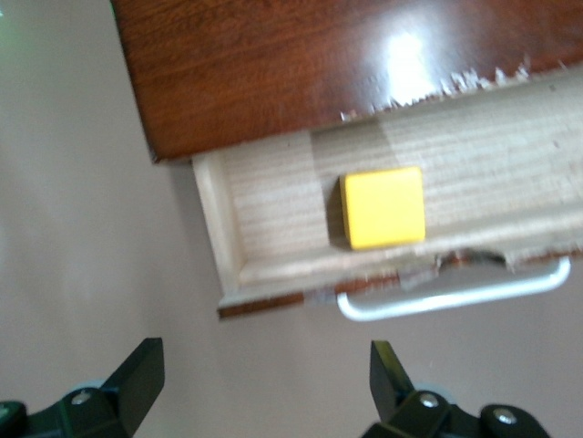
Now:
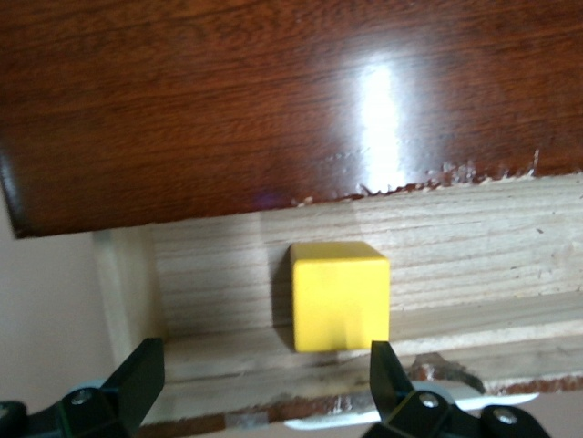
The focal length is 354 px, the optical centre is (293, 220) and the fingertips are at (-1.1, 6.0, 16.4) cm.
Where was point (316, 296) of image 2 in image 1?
[364, 203]
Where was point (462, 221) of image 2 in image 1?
[484, 143]
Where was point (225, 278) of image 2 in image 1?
[288, 208]
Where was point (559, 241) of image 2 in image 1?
[575, 152]
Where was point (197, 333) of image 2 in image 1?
[269, 255]
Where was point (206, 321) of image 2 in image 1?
[276, 245]
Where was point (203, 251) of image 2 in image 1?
[270, 187]
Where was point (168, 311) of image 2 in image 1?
[245, 239]
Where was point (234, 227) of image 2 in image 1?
[293, 165]
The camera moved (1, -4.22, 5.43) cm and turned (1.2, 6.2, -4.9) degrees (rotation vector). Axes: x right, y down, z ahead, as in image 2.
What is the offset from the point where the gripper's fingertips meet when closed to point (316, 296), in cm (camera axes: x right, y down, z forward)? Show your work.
Match in image 1: (364, 203)
Lens distortion: small
With the camera's turn undone = (364, 203) rotated by (-1.2, -6.2, 4.9) degrees = (326, 215)
Shift in y = 215 - 296 = -81 px
Pixels from centre = 215 - 220 = -5 px
Depth = (focal length * move down - pixels from centre * move ahead) / shift = (354 * (-4.22) - (-5) * 5.43) / (-81) = (-1493.88 - (-27.15)) / (-81) = -1466.73 / (-81) = 18.1 cm
Right of the camera = (x - centre x) * depth / focal length = (316 - 293) * 18.1 / 354 = 1.2 cm
Down from the camera = (y - centre y) * depth / focal length = (296 - 220) * 18.1 / 354 = 3.9 cm
Offset = (right, down, depth) - fingertips = (1.2, 3.9, 18.1) - (-1.1, 6.0, 16.4) = (2.3, -2.1, 1.7) cm
Would closing now pinch that exact spot? no
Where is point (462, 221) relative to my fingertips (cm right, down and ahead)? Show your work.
Match in image 1: (484, 143)
Lens distortion: small
With the camera's turn undone = (484, 143) rotated by (-1.2, -6.2, 4.9) degrees = (442, 168)
Shift in y = 168 - 221 = -53 px
Pixels from centre = 168 - 220 = -52 px
Depth = (focal length * move down - pixels from centre * move ahead) / shift = (354 * (-4.22) - (-52) * 5.43) / (-53) = (-1493.88 - (-282.36)) / (-53) = -1211.52 / (-53) = 22.9 cm
Right of the camera = (x - centre x) * depth / focal length = (462 - 293) * 22.9 / 354 = 10.9 cm
Down from the camera = (y - centre y) * depth / focal length = (221 - 220) * 22.9 / 354 = 0.1 cm
Offset = (right, down, depth) - fingertips = (10.9, 0.1, 22.9) - (-1.1, 6.0, 16.4) = (12.0, -5.9, 6.5) cm
Would closing now pinch that exact spot? no
